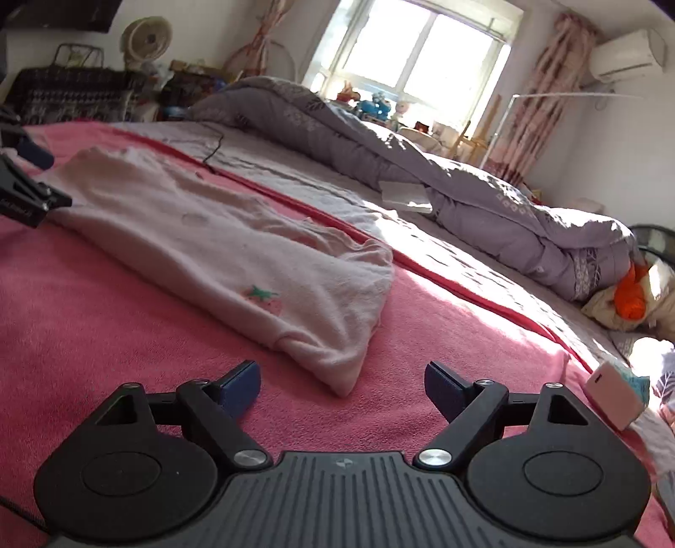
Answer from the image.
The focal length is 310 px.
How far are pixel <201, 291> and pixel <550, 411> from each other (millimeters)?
around 195 mm
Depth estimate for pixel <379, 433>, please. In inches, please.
around 6.3 in
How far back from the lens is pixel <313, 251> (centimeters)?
around 30.6 cm
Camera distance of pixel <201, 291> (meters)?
around 0.189 m
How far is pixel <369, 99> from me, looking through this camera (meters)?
around 2.732 m
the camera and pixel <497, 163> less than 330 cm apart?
yes
